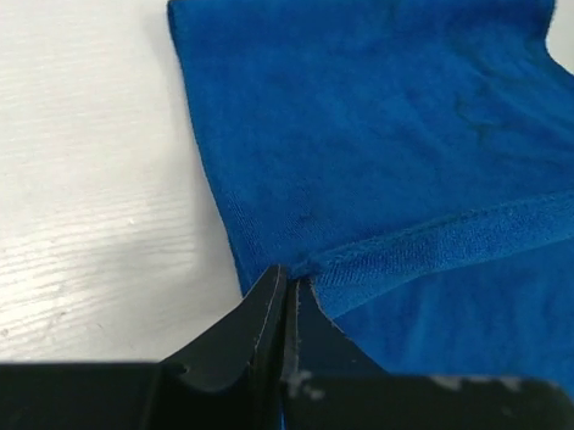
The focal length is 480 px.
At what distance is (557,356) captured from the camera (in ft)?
1.10

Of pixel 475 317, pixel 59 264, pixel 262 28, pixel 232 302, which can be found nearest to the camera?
pixel 59 264

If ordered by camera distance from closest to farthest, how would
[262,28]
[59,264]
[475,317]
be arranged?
[59,264]
[262,28]
[475,317]

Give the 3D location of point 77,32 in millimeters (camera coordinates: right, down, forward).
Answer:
(-117, -102, 272)

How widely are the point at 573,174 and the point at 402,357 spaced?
0.530 feet

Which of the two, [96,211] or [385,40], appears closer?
[96,211]

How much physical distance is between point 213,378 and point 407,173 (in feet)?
0.81

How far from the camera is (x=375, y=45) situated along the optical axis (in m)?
0.33

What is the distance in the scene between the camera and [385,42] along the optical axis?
328mm

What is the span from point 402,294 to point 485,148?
0.11 m

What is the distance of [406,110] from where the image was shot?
320mm

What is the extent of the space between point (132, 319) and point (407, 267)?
0.16m

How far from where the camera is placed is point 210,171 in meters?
0.28

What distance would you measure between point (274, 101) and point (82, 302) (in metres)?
0.16

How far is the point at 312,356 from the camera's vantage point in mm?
81

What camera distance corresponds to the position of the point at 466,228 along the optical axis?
173 mm

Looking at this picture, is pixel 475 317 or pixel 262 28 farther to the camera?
pixel 475 317

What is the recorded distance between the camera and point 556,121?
335mm

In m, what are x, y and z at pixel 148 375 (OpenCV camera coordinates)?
(-0.010, 0.011, 0.034)

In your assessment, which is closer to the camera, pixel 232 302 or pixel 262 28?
pixel 232 302

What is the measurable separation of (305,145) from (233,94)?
0.05 meters

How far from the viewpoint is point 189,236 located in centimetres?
27.4

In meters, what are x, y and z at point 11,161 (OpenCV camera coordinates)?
(-0.142, -0.028, 0.252)
